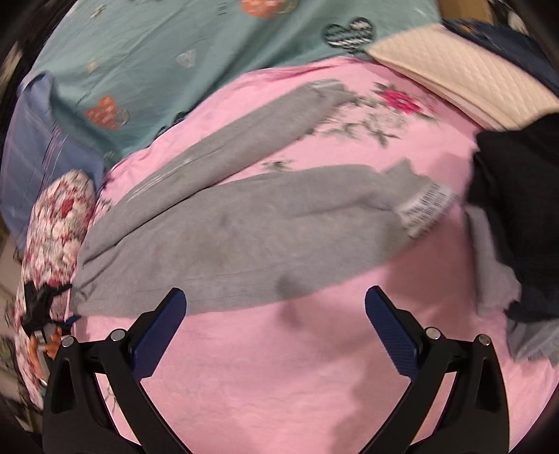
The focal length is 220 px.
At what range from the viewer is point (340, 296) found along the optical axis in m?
0.18

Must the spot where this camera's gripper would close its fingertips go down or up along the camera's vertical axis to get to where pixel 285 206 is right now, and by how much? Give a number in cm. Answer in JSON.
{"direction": "up", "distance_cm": 6.0}

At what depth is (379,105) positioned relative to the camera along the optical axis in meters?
0.29

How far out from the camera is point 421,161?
8.58 inches

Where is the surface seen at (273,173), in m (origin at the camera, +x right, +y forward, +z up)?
(-0.004, 0.289, 0.075)

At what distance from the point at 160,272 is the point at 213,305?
0.354ft

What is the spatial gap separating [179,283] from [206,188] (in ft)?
0.51

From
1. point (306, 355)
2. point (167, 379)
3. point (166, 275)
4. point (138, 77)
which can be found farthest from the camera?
point (138, 77)

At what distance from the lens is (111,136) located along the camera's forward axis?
548 millimetres

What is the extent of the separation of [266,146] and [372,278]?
23.2cm

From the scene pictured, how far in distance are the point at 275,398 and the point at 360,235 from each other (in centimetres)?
16.9

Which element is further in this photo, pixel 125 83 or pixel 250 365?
pixel 125 83

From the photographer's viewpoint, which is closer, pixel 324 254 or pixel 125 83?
pixel 324 254

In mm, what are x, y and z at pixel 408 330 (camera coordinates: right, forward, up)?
(52, 66, -41)

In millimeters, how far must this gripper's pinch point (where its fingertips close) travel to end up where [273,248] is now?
97

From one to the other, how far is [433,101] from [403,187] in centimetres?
26.9

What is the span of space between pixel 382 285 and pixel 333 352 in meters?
0.07

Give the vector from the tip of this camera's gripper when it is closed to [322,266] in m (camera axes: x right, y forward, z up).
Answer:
(0.042, 0.068, 0.000)

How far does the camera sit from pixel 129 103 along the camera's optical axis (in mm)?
452

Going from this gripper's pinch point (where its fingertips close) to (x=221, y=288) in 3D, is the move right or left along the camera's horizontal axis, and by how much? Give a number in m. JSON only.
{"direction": "left", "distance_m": 0.058}

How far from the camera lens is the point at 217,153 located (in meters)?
0.35

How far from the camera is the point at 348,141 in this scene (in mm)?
274

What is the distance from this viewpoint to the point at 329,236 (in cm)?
20.7

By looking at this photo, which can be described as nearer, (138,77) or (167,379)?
(167,379)

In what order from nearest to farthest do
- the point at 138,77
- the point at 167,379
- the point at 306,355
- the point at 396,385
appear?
1. the point at 396,385
2. the point at 306,355
3. the point at 167,379
4. the point at 138,77

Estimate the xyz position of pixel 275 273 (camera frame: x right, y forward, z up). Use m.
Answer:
(-0.001, 0.210, -0.046)

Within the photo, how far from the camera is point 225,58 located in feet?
1.31
